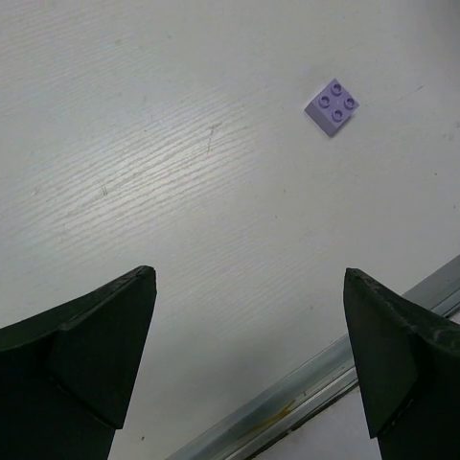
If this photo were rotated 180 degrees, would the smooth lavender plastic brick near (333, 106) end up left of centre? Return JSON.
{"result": "yes"}
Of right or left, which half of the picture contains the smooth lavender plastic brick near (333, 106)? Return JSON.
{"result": "right"}
